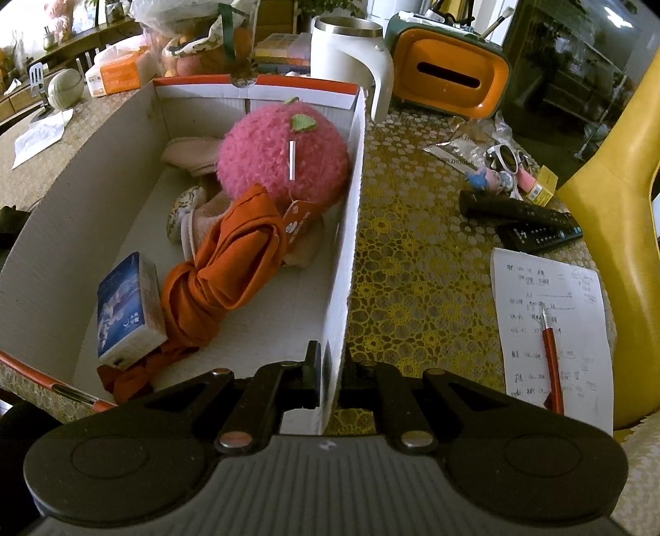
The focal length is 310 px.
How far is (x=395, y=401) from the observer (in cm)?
6.9

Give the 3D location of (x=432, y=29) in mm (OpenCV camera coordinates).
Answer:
(142, -336, 305)

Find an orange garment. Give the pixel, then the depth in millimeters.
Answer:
[231, 268], 165 millimeters

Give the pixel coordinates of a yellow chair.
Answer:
[610,227]

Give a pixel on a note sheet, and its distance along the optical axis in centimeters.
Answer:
(578, 297), 27.2 centimeters

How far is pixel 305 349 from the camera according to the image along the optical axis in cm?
22.1

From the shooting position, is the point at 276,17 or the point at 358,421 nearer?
the point at 358,421

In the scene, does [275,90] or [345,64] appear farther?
[345,64]

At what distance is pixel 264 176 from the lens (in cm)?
18.4

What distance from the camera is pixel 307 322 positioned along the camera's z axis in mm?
231

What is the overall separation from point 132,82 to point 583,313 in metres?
0.795

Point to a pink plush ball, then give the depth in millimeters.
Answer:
(285, 161), 180 millimeters

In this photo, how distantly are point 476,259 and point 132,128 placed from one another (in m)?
0.362

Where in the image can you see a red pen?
[553, 363]

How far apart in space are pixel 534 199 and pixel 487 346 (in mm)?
243

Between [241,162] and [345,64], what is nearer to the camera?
[241,162]

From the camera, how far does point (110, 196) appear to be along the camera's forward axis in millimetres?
219

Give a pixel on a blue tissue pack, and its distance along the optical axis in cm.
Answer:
(127, 305), 17.4 cm

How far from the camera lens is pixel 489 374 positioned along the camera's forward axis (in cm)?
22.9

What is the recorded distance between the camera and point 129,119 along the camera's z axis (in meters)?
0.215

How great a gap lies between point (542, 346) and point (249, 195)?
291mm

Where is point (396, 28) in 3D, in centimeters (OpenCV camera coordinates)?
(9.6, -34.6, 32.3)

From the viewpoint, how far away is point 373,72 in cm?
31.6
